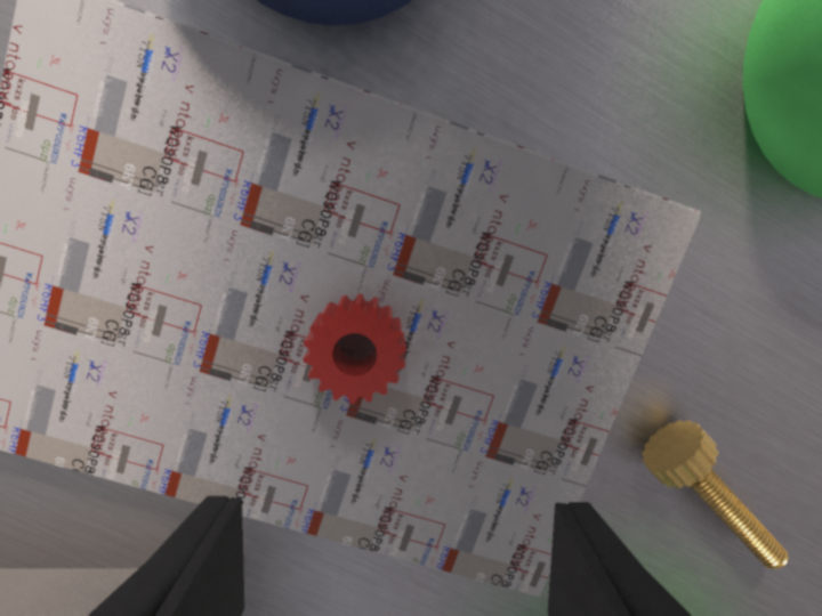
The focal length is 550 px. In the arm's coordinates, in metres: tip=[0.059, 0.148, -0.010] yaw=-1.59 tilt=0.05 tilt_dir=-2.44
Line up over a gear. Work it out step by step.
Gear: at (349, 369)
Spot straight below the gripper: (392, 392)
Gap right in the image ~ -0.014 m
Gap up in the image ~ 0.012 m
Image right, in the arm's axes = (cos(yaw), sin(yaw)) = (cos(-1.59), sin(-1.59)) = (-0.019, -1.000)
Image up, in the arm's axes = (-sin(yaw), cos(yaw)) = (1.000, -0.019)
Move = gap right * image right + gap up * image up = -0.014 * (-0.019, -1.000) + 0.012 * (1.000, -0.019) = (0.012, 0.014) m
Target = tip + move = (0.059, 0.148) + (0.012, 0.014) = (0.071, 0.162) m
Distance to move = sqrt(0.012**2 + 0.014**2) = 0.018 m
Already lined up (within 0.02 m)? 0.018 < 0.02, so yes
